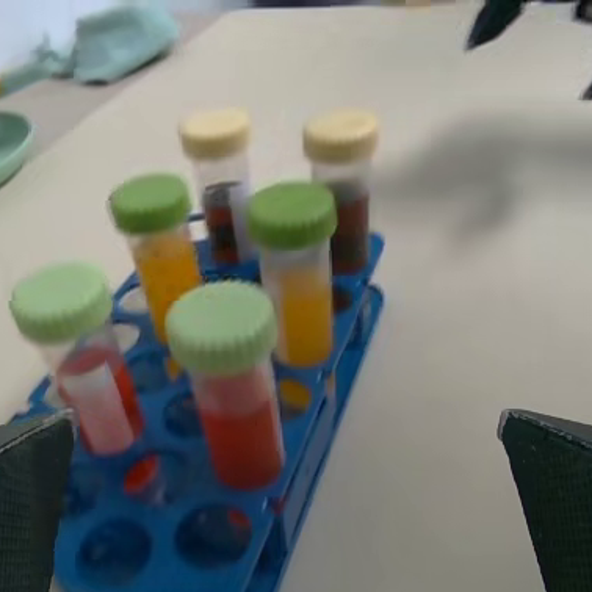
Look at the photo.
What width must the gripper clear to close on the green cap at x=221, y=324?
About 33mm.

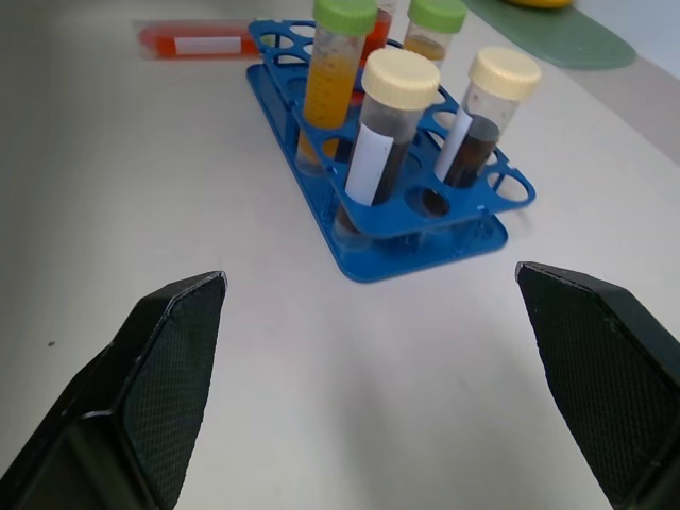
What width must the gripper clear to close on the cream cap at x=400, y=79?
About 33mm.

